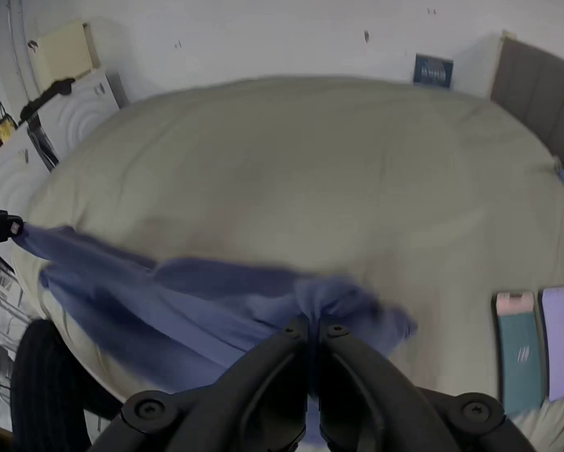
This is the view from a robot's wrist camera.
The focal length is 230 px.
- In this picture, how far from the camera is the spot at pixel column 432, row 331? Answer in a sentence.
- That's 197 mm.
- Which sits closer to the camera, the spot at pixel column 287, row 173 or the spot at pixel column 248, row 87, in this frame? Answer in a sentence.
- That's the spot at pixel column 287, row 173.
- For the spot at pixel column 130, row 258 and the spot at pixel column 379, row 94, which is farther from the camera? Tell me briefly.
- Looks like the spot at pixel column 379, row 94.
